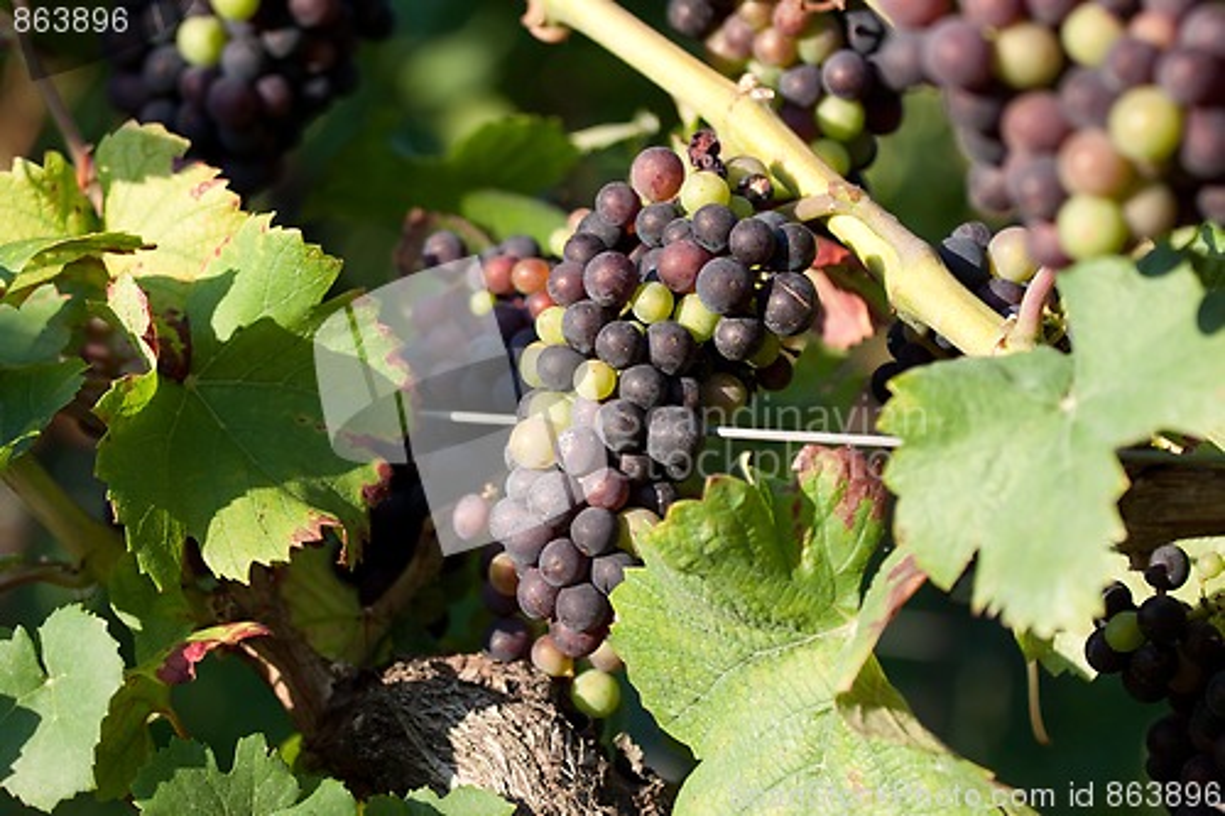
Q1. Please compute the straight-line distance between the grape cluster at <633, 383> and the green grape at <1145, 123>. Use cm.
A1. 18.7

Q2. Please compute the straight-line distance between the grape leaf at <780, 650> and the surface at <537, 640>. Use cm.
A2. 8.4

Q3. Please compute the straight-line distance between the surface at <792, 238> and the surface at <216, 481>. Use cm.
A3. 16.2

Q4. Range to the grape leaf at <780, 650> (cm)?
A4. 65.1

